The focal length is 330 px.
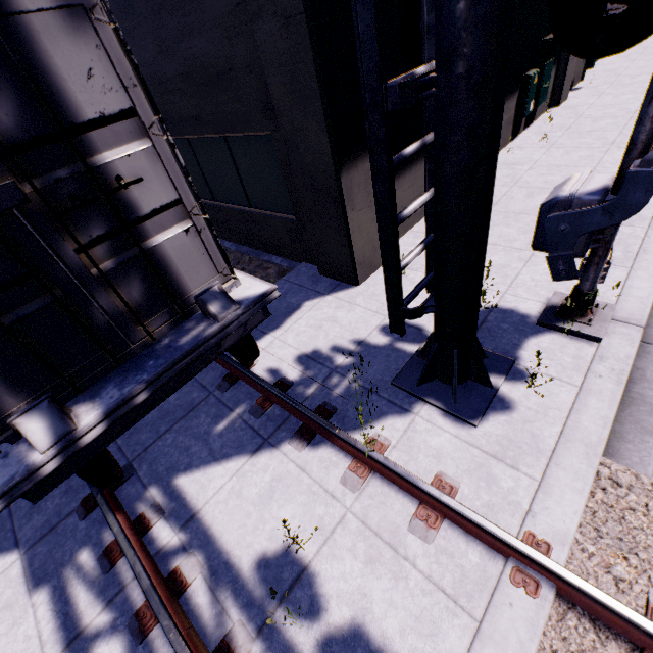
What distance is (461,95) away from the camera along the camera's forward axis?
6.54 feet

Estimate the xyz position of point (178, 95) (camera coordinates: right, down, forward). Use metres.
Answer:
(-2.81, -4.38, 6.18)

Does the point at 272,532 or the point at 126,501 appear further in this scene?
the point at 126,501

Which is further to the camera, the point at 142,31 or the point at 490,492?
the point at 142,31

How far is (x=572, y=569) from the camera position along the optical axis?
2.51m

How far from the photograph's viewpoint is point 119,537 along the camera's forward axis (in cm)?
320

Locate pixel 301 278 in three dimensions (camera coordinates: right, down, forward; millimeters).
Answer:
(-489, -949, 6391)

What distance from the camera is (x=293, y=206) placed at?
5.93 meters

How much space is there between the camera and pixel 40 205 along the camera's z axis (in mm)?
2344

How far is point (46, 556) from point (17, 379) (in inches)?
87.3

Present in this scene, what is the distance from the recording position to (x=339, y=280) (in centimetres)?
601

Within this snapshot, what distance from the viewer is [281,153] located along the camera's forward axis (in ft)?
17.4

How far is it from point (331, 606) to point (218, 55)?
22.7 ft

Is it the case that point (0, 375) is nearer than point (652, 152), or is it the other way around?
point (0, 375)

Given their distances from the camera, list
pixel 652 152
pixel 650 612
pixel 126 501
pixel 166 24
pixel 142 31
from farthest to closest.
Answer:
pixel 142 31 > pixel 166 24 > pixel 126 501 > pixel 652 152 > pixel 650 612

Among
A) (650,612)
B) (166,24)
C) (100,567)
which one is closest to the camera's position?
(650,612)

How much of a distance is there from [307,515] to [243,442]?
3.94ft

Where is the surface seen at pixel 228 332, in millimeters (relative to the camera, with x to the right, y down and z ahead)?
(-1001, 57, 3318)

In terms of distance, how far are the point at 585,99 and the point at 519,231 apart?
359 inches

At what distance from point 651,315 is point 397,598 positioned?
15.2 ft

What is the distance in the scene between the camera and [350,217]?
5012 mm

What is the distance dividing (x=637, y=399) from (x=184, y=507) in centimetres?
500

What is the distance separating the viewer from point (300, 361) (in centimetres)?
472
